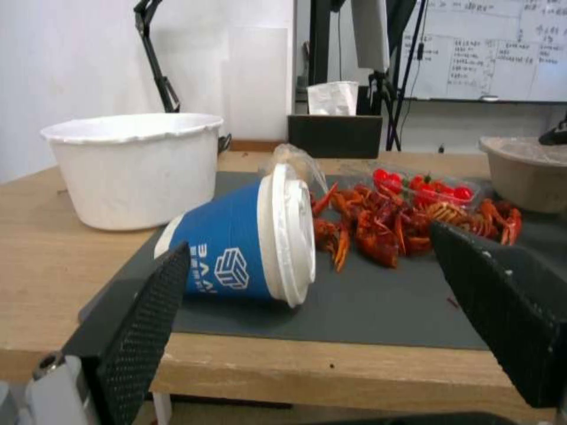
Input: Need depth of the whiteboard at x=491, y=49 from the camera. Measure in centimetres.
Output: About 225.5cm
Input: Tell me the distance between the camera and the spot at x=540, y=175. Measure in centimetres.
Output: About 38.8cm
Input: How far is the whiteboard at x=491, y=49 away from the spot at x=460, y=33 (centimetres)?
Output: About 27.2cm
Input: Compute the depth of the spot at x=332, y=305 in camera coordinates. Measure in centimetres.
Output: About 24.1cm
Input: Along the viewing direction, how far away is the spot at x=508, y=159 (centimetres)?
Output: About 41.6cm
